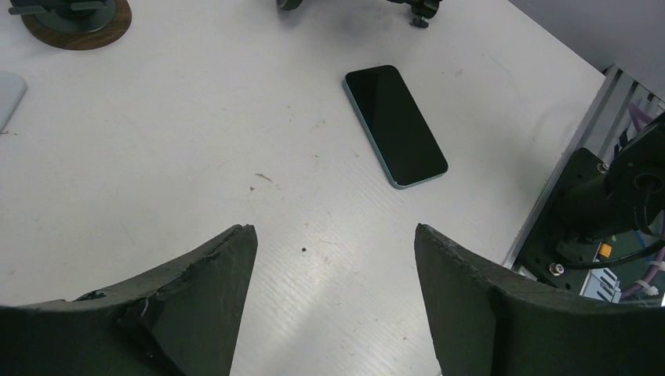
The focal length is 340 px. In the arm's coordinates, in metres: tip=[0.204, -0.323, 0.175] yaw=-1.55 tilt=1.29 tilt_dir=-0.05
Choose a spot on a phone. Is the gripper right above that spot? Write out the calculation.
Phone: pixel (402, 141)
Going straight down, the gripper lands at: (291, 282)
Offset right in the image ≈ 0.110 m
Offset up in the image ≈ 0.153 m
Image right, in the arm's axes = (cos(yaw), sin(yaw)) = (cos(-1.55), sin(-1.55)) = (0.021, -1.000)
Image up, in the arm's axes = (-sin(yaw), cos(yaw)) = (1.000, 0.021)
Move = offset right · image right + offset up · image up = 0.110 · (0.021, -1.000) + 0.153 · (1.000, 0.021) = (0.155, -0.107) m
Target = tip + move = (0.204, -0.323) + (0.155, -0.107) = (0.359, -0.430) m
Length of the move = √(0.155² + (-0.107)²) = 0.188 m
Lined up (within 0.02 m)? 0.188 ≥ 0.02, so no
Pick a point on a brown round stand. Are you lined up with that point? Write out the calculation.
Brown round stand: pixel (77, 42)
Going straight down, the gripper lands at: (291, 282)
Offset right in the image ≈ -0.220 m
Offset up in the image ≈ 0.216 m
Image right, in the arm's axes = (cos(yaw), sin(yaw)) = (cos(-1.55), sin(-1.55)) = (0.021, -1.000)
Image up, in the arm's axes = (-sin(yaw), cos(yaw)) = (1.000, 0.021)
Move = offset right · image right + offset up · image up = -0.220 · (0.021, -1.000) + 0.216 · (1.000, 0.021) = (0.211, 0.225) m
Target = tip + move = (0.204, -0.323) + (0.211, 0.225) = (0.415, -0.098) m
Length of the move = √(0.211² + 0.225²) = 0.308 m
Lined up (within 0.02 m)? 0.308 ≥ 0.02, so no
